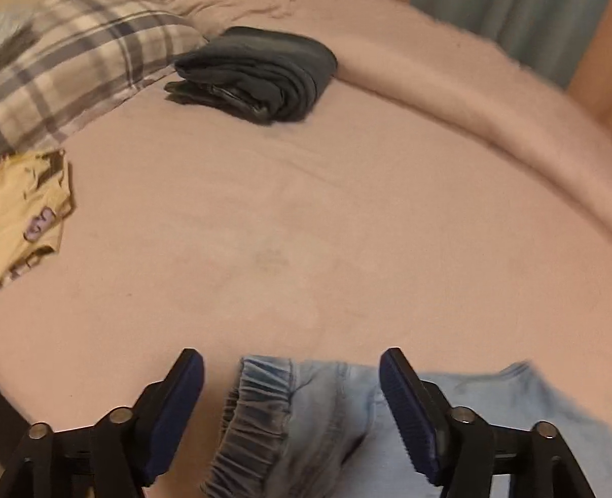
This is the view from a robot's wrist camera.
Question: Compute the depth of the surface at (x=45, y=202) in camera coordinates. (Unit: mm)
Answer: 218 mm

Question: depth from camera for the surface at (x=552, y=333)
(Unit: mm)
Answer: 265 mm

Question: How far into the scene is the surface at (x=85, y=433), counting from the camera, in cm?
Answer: 6.0 cm

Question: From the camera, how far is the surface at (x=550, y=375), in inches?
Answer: 9.2 in

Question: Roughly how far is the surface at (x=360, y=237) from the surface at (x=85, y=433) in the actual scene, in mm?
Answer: 259 mm

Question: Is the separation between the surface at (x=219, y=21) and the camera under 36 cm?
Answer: no

